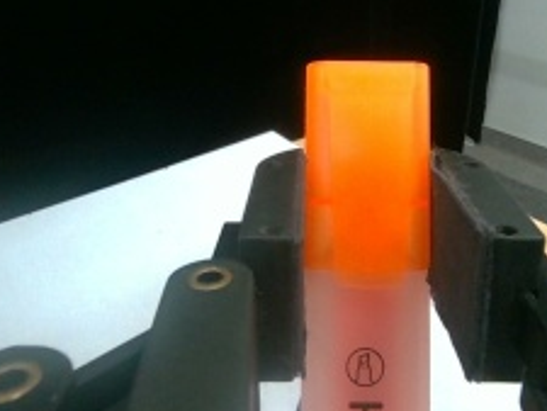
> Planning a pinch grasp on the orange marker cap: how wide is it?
0.023 metres
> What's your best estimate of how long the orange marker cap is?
0.041 metres
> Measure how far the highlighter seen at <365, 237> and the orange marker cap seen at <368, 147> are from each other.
0.016 metres
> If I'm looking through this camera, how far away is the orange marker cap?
0.098 metres
